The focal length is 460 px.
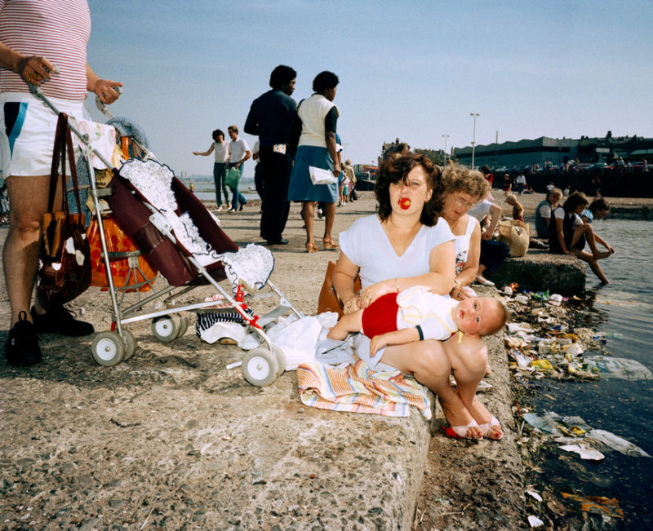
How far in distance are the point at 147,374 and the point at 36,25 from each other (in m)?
1.92

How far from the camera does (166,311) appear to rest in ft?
7.90

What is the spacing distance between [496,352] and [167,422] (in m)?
2.18

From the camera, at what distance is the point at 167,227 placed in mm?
2236

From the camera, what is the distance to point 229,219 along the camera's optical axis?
9133 mm

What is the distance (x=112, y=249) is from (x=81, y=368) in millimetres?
651

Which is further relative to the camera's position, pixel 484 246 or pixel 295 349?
pixel 484 246

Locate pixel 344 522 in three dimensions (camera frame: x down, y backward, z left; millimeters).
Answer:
(730, -1312, -50)

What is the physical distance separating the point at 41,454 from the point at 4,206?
9.75 metres

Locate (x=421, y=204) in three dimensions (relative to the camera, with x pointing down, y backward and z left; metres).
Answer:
(-0.31, -2.36, -0.49)

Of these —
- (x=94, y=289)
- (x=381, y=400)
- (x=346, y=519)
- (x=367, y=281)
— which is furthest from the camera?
(x=94, y=289)

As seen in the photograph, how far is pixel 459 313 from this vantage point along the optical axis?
2.09 metres

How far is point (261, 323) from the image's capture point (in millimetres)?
2572

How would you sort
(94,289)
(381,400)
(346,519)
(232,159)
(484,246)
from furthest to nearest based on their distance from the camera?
(232,159) → (484,246) → (94,289) → (381,400) → (346,519)

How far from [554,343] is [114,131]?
3.65 m

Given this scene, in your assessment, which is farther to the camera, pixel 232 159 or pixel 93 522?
pixel 232 159

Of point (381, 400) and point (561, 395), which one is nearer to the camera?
point (381, 400)

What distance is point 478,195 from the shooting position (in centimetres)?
317

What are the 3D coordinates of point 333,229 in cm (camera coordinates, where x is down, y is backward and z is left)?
(-66, -846, -13)

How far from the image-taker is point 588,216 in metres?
7.07

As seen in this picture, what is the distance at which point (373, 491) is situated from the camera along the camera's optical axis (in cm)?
143

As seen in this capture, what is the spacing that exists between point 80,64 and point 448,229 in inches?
90.3

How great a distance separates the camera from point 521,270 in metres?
5.83
